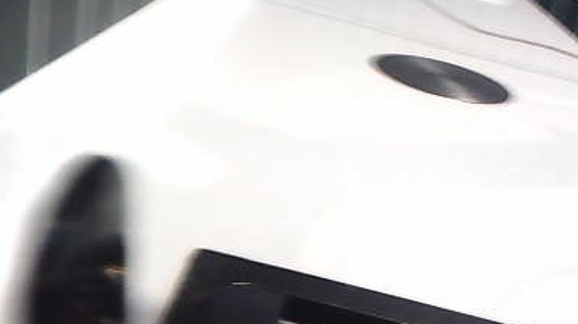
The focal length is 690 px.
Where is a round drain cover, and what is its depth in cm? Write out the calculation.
Location: (433, 77)
Edges: (373, 61), (508, 95)
Size in pixels = √((508 − 373)² + (95 − 61)²) = 139 px
Real size ≈ 15.6 cm
Distance from the camera = focal length × real size / size in pixels = 690 × 15.6 / 139 = 77.4 cm
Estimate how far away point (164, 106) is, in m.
0.551
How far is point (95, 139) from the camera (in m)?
0.429
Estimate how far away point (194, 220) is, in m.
0.402
